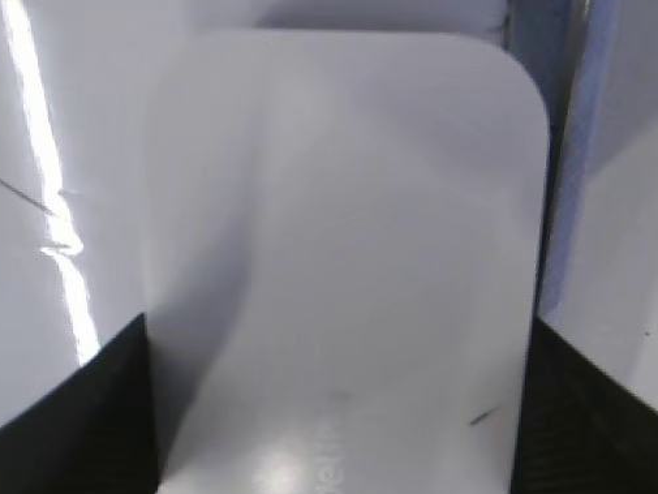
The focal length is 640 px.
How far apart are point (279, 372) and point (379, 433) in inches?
0.78

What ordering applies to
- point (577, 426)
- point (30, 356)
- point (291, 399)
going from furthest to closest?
point (30, 356), point (291, 399), point (577, 426)

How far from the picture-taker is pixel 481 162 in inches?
3.61

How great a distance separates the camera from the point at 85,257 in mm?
154

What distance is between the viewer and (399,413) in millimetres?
106

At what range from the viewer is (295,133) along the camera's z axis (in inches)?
3.61

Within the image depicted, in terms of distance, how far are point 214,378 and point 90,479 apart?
0.028 metres

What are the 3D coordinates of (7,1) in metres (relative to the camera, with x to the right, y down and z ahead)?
(-0.064, -0.049, 0.127)

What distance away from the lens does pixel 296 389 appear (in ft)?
0.347

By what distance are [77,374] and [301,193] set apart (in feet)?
0.135

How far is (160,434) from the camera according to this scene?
10.8 centimetres

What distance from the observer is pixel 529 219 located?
94 millimetres

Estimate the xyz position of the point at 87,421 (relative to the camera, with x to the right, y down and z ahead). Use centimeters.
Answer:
(-3.0, 2.2, 8.2)

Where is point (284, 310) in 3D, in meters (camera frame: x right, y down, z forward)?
(-0.007, 0.010, 0.100)

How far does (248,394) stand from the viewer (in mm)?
106

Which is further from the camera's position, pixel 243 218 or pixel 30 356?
pixel 30 356

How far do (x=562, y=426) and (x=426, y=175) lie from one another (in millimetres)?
40

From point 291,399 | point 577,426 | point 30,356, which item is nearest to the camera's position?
point 577,426

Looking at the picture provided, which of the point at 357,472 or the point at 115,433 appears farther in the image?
the point at 357,472

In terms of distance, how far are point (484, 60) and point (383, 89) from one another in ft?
0.047

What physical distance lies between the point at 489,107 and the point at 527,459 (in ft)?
0.182

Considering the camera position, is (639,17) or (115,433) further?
(639,17)

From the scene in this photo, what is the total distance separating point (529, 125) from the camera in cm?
9.0
